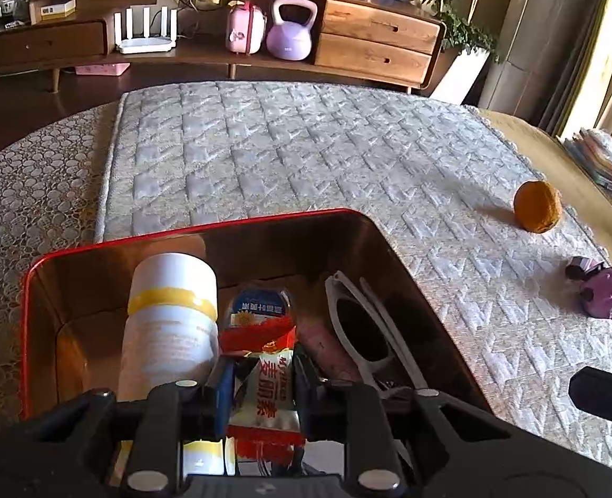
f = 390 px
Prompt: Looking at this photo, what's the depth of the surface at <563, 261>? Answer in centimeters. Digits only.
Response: 34.7

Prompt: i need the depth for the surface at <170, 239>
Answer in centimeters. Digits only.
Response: 18.5

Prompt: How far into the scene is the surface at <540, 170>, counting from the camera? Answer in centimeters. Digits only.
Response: 49.1

